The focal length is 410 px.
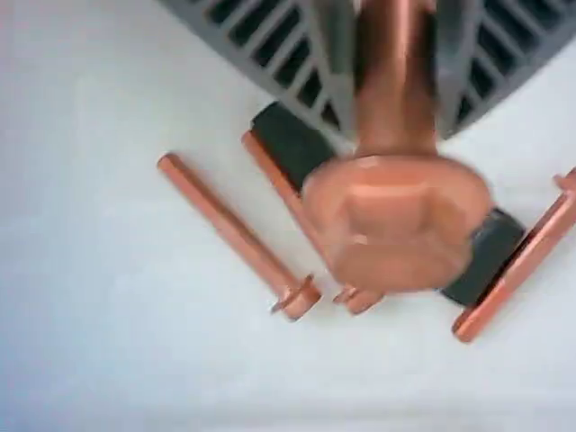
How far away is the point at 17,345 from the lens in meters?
0.261

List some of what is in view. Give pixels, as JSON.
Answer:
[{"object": "side bolt", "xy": [523, 270]}, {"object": "copper bolt", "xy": [397, 220]}, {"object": "slim loose bolt", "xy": [234, 234]}, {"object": "matte black loose sleeve", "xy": [288, 144]}]
